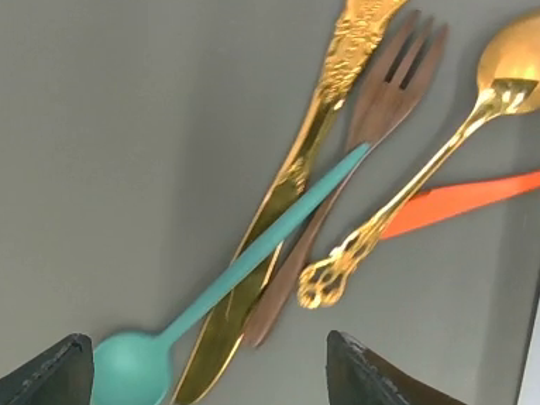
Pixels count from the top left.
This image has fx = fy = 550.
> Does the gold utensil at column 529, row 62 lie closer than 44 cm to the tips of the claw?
yes
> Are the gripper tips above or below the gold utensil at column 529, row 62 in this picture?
below
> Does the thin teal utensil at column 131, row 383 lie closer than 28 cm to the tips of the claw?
yes
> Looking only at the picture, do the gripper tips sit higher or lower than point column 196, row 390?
higher
